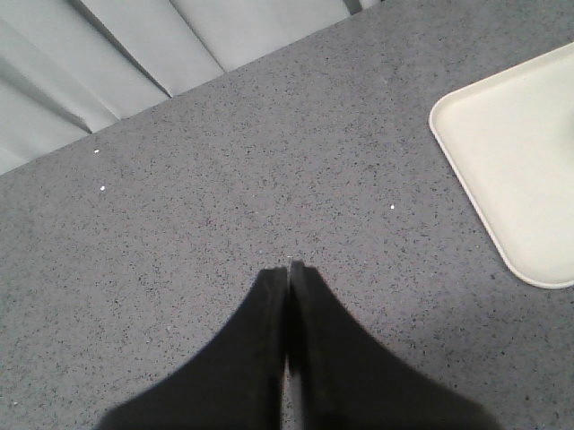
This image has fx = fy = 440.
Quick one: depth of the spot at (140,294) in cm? 48.8 cm
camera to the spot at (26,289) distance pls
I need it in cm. 55.6 cm
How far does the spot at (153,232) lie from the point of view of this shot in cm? 52.8 cm
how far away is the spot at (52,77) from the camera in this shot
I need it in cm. 59.0 cm
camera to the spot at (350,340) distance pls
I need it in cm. 8.1 cm
